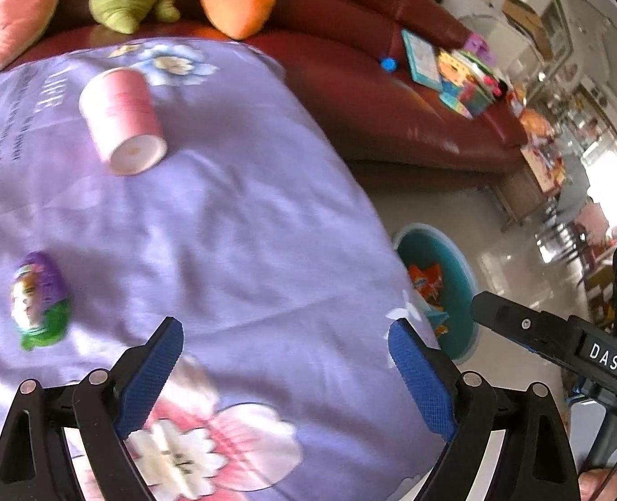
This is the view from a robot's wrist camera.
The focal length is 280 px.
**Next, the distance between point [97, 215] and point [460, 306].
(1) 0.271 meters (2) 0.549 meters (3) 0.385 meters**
(2)

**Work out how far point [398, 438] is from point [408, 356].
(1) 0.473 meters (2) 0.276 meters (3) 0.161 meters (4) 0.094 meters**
(3)

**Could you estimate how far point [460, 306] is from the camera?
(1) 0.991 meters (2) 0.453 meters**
(2)

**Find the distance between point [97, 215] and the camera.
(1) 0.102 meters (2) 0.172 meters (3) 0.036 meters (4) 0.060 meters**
(2)

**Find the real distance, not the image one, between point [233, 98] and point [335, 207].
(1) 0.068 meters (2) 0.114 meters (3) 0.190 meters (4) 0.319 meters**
(3)

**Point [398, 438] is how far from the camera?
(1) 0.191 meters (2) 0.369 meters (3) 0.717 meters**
(1)

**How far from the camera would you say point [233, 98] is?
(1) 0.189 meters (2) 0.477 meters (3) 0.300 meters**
(3)

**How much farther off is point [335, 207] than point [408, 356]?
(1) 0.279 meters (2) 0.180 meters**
(2)

